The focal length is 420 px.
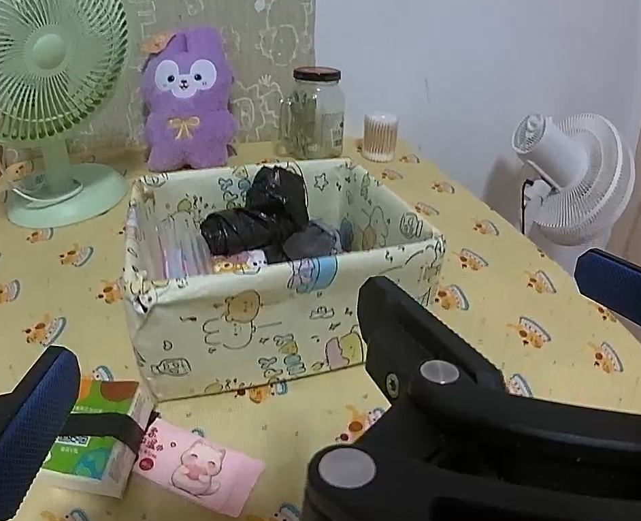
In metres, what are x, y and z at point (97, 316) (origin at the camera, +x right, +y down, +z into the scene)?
(-0.182, 0.049, 0.309)

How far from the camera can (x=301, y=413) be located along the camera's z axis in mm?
257

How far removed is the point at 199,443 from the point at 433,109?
74.3cm

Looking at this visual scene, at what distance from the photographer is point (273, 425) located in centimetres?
24.7

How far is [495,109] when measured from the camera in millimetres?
818

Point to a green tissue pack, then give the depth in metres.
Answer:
[98, 443], 0.186 metres

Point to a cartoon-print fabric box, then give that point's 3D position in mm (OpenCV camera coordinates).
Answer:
(244, 334), at (-42, 43, 234)

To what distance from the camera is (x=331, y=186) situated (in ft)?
1.22

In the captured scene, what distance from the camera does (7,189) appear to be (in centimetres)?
48.8

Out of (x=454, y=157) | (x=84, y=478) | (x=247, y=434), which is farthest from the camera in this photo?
(x=454, y=157)

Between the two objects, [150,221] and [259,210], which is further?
[259,210]

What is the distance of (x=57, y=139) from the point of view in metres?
0.38

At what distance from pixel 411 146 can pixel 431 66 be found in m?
0.17

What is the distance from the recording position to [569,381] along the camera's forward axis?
285 millimetres

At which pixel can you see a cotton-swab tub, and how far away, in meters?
(380,137), 0.638 meters

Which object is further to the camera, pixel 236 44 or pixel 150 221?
pixel 236 44

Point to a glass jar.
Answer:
[316, 113]

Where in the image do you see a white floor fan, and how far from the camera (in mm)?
(578, 178), 715 mm

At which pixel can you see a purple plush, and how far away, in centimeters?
(186, 103), 53.1 centimeters

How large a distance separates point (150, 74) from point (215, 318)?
1.558ft

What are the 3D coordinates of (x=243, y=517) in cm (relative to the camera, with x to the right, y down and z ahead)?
(-3.5, 13.9, 19.3)

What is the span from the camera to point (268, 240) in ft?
1.04

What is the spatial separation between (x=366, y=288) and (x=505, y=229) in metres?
0.44
